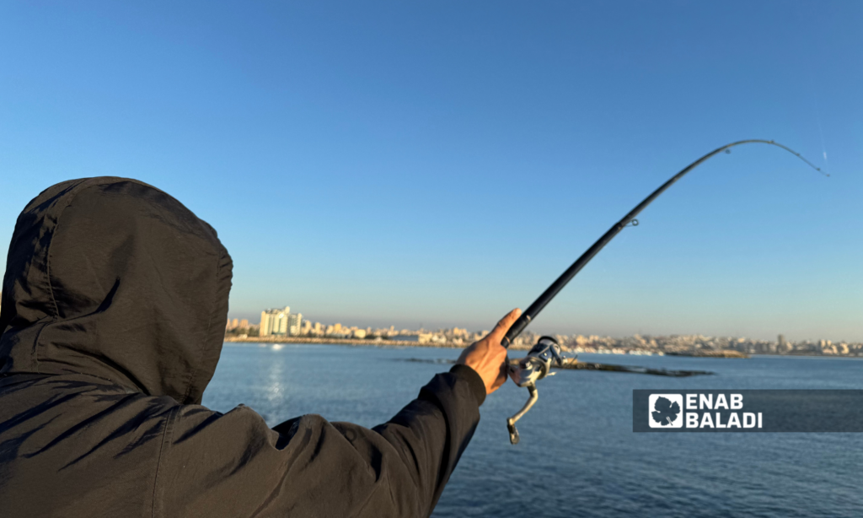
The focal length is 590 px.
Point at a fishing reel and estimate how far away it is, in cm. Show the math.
Position in the image: (533, 375)
Edges: (509, 441), (549, 337)
Apparent size = √((549 − 509)² + (441 − 337)²) = 111 px
Physical size ≈ 15.0 cm
Depth = focal length × physical size / apparent size = 590 × 15.0 / 111 = 79.7 cm
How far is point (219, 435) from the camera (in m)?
0.427
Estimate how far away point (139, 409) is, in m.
0.418
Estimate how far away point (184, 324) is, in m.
0.482
